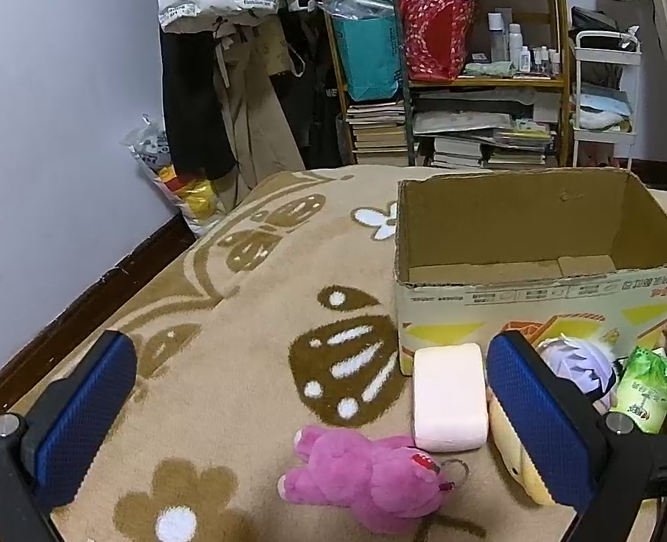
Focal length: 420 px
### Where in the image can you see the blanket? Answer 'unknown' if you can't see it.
(251, 314)

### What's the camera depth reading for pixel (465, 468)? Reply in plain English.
In camera coordinates, pixel (465, 468) has a depth of 275 millimeters.

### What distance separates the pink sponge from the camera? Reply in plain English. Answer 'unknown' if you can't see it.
Relative to the camera, the pink sponge sits at a depth of 276 millimeters.

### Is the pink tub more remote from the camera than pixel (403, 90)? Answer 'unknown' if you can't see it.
unknown

